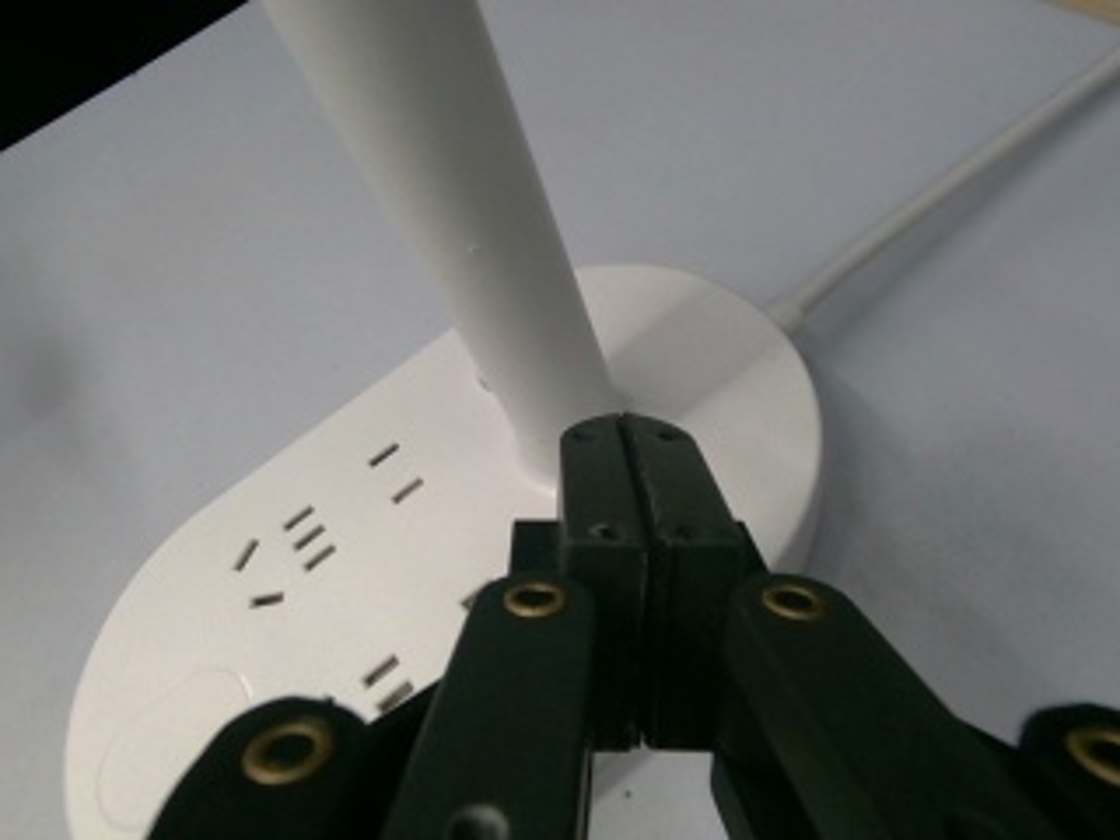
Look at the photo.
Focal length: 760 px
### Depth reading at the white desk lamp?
Approx. 16.6 cm.

